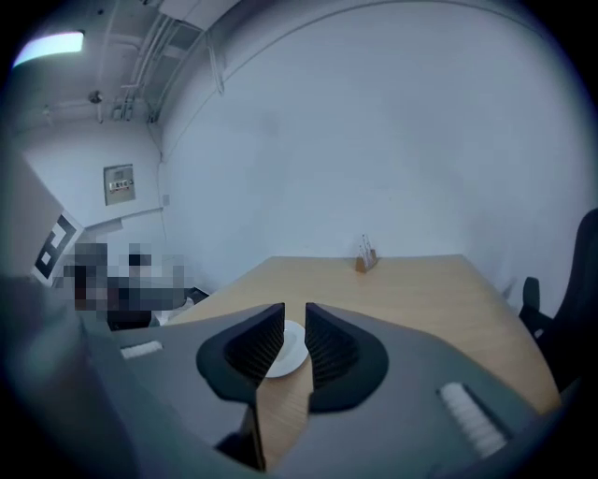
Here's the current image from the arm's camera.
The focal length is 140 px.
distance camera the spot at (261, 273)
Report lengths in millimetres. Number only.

639

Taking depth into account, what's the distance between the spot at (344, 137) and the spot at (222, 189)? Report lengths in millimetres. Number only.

859

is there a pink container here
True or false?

False

